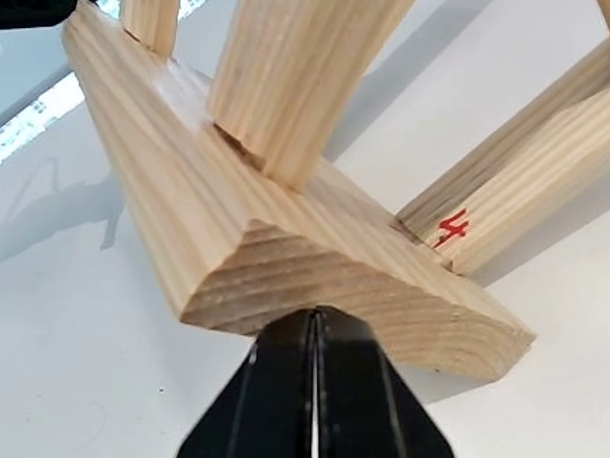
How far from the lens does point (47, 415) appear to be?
24.9cm

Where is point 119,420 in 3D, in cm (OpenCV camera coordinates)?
(-10.1, 10.4, 22.3)

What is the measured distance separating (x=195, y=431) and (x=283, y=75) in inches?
3.34

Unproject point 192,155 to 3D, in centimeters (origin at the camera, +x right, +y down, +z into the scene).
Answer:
(-2.7, -1.7, 10.8)

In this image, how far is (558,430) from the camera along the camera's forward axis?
147mm

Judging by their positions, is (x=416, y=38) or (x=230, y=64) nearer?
(x=230, y=64)

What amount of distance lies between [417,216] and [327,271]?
0.345ft

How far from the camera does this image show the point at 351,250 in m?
0.105

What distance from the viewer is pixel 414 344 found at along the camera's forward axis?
130 millimetres

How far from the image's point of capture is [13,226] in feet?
1.462

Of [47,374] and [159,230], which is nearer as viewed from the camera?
[159,230]

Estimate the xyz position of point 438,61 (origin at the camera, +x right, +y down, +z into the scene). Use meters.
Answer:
(0.097, -0.120, 0.330)

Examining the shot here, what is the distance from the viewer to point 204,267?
85 millimetres

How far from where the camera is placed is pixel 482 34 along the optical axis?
327 mm

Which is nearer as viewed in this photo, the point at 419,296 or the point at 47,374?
the point at 419,296

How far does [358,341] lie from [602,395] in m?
0.130

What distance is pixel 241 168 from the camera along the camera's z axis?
0.113 metres

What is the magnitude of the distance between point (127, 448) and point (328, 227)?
179mm

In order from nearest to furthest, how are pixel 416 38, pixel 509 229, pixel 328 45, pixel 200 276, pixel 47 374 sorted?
1. pixel 200 276
2. pixel 328 45
3. pixel 509 229
4. pixel 47 374
5. pixel 416 38

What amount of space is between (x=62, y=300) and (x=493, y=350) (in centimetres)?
30.3

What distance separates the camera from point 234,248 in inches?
3.31

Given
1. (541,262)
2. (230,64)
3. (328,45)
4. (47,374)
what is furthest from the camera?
(47,374)

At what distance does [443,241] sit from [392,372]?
0.105 metres
